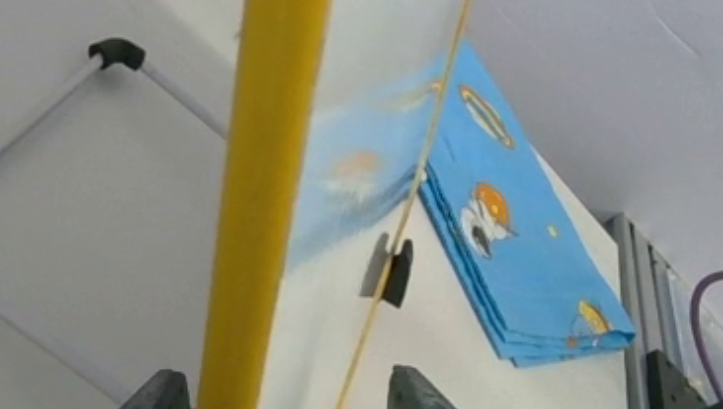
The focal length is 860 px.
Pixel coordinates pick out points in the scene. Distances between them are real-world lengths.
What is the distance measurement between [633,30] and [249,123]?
0.743m

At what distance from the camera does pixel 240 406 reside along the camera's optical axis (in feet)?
0.277

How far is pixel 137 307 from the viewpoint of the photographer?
0.952 feet

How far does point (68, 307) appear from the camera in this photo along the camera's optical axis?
267mm

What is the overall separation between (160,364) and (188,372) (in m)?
0.012

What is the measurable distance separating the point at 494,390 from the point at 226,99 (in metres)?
0.205

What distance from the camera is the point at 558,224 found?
0.630 m

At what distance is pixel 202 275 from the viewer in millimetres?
326

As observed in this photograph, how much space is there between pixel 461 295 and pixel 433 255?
27 millimetres

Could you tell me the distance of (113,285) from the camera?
287 millimetres

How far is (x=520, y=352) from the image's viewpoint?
1.604 feet

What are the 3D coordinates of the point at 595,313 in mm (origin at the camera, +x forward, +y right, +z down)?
(587, 157, 75)

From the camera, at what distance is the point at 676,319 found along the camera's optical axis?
2.517 feet

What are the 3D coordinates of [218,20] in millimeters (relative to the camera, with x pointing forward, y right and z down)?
(455, -77, -96)

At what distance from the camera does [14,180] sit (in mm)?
282

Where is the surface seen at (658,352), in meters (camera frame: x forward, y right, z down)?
(0.640, 0.218, 0.111)
